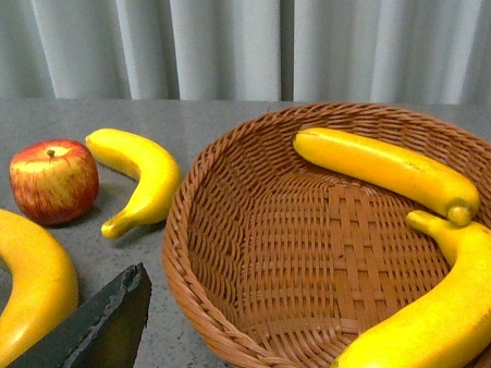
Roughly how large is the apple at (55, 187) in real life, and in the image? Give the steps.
Real size ≈ 7.2 cm
Opposite edges: (46, 141), (63, 222)
Apparent size = √((63 - 46)² + (222 - 141)²) = 83 px
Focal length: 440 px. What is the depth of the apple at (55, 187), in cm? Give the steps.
Depth = focal length · real size / apparent size = 440 · 7.2 / 83 = 38.2 cm
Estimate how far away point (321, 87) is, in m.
0.65
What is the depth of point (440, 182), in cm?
34.0
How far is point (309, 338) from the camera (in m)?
0.26
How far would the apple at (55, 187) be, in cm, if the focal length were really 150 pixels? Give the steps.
Depth = focal length · real size / apparent size = 150 · 7.2 / 83 = 13.0 cm
